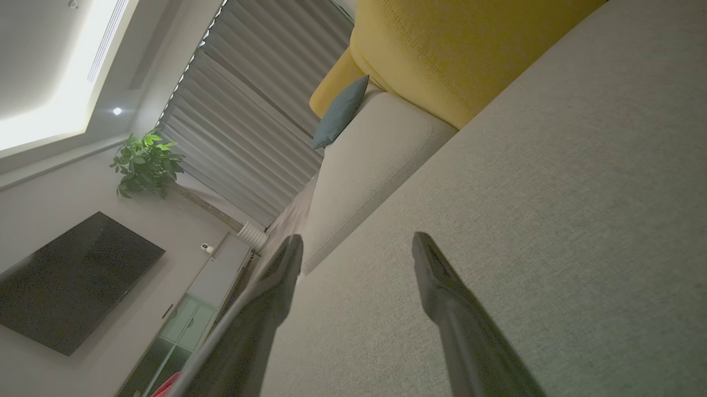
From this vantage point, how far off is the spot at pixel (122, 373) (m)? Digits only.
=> 1.982
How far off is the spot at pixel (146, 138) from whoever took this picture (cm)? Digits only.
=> 318.7
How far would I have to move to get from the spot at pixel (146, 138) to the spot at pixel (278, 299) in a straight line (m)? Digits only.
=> 4.086
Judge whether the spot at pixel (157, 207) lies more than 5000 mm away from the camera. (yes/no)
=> no
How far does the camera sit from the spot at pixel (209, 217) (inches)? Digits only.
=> 141.6
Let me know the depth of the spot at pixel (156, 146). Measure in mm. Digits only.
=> 3196
